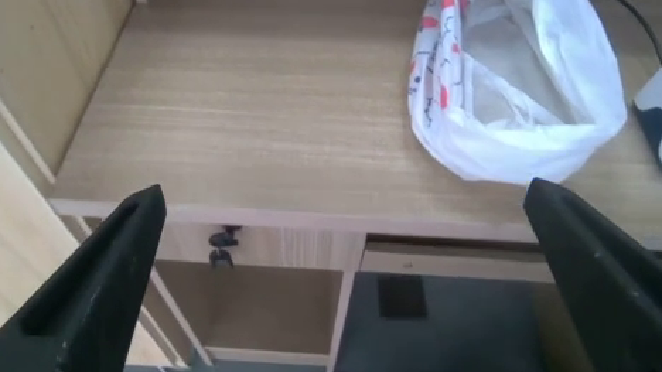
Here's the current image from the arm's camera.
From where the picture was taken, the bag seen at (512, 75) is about 56.8 cm away.
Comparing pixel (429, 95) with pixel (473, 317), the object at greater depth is pixel (473, 317).
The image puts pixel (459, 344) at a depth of 110.0 cm.
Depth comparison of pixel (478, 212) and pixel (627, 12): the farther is pixel (627, 12).
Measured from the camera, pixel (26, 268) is 57.8 cm away.
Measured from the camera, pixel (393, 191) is 46.5 cm away.
